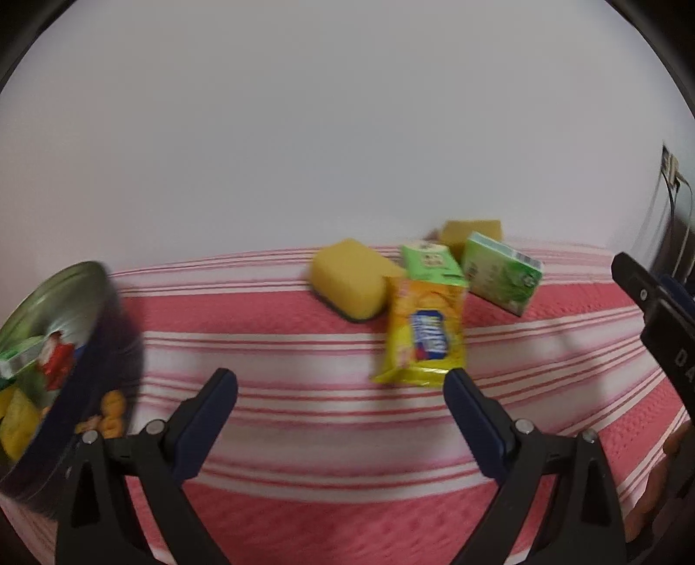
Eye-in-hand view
What is the distance between the camera and the red-and-white striped cloth @ (304, 330)? Tell me briefly. If it isn't there, say "skip". Roughly 203 millimetres.
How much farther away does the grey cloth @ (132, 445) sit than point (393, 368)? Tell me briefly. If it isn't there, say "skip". skip
How far is point (554, 175) from me, looking through this camera? Tell me briefly. The camera is 250 millimetres from point (554, 175).
